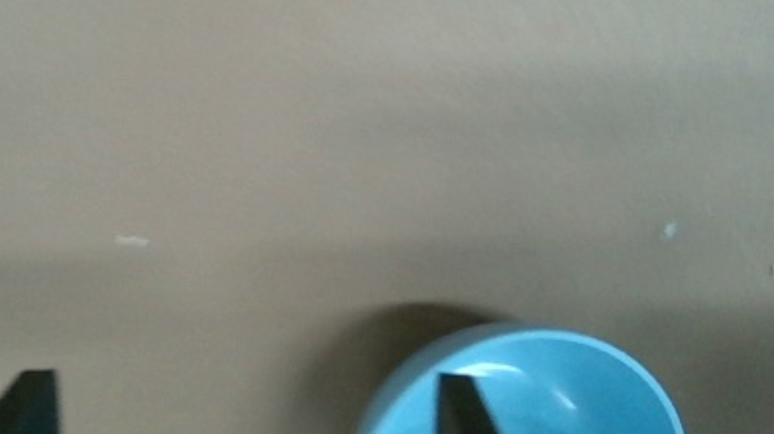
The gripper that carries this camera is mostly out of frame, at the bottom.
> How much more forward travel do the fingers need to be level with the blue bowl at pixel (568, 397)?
Still 14.0 centimetres.
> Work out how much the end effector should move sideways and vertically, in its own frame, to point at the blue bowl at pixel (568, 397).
It's 12.2 centimetres right and 5.5 centimetres down.
